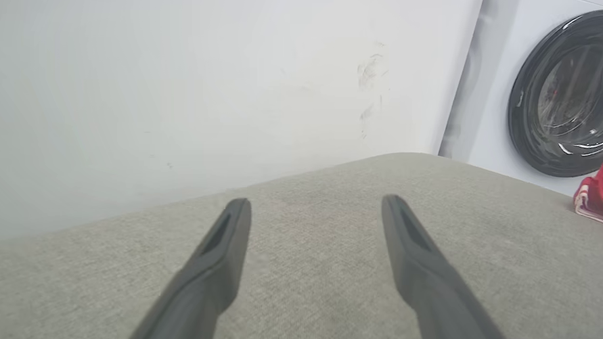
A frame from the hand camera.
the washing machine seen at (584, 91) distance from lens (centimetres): 93
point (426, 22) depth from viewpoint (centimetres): 79
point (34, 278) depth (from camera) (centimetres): 18
